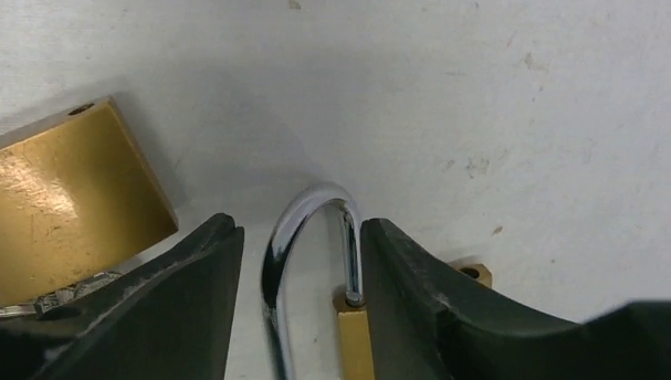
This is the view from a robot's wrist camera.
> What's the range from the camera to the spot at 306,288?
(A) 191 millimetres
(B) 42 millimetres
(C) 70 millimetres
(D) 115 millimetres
(A) 191 millimetres
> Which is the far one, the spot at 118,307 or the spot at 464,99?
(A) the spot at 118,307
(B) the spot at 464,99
(B) the spot at 464,99
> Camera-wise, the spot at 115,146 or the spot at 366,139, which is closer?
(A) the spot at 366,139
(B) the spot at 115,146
(B) the spot at 115,146
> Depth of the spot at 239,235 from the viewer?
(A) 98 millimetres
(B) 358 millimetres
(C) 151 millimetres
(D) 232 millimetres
(C) 151 millimetres
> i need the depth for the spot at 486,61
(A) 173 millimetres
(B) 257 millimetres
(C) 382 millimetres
(A) 173 millimetres
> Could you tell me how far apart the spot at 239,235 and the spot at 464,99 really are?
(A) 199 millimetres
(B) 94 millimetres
(B) 94 millimetres
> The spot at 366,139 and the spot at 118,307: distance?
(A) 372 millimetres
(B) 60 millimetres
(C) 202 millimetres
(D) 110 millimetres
(D) 110 millimetres
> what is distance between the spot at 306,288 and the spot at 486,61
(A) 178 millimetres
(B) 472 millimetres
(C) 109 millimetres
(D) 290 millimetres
(C) 109 millimetres
